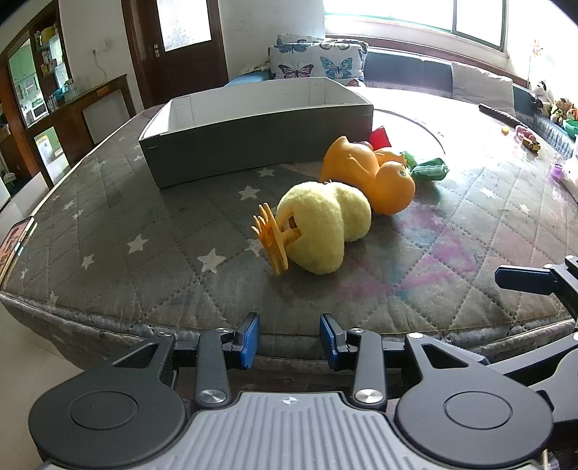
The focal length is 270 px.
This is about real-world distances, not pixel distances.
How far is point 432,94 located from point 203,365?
7.257 feet

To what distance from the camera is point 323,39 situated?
4.522 feet

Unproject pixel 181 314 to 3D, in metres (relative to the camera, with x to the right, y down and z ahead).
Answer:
(-0.080, 0.044, 0.183)

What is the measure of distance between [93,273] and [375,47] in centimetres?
229.3

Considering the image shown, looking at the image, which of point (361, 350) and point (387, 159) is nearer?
point (361, 350)

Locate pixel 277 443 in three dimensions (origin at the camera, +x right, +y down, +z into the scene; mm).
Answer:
(-3, 39, 46)

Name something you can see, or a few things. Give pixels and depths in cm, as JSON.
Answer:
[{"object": "quilted cover", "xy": [145, 231], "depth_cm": 25.0}]

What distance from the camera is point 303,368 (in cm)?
15.9

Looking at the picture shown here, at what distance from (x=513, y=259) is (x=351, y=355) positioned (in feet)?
0.720

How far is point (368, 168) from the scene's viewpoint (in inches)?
8.81

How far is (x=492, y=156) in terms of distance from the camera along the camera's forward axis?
341 millimetres

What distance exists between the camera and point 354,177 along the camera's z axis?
0.228m

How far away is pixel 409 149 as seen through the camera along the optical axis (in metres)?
0.351

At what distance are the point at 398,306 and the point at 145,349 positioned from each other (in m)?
0.161

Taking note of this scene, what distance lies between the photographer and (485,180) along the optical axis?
0.941ft

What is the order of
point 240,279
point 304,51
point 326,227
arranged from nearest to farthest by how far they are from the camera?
point 326,227, point 240,279, point 304,51

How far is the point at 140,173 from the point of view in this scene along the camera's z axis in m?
0.344

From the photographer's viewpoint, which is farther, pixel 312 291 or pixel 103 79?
pixel 103 79
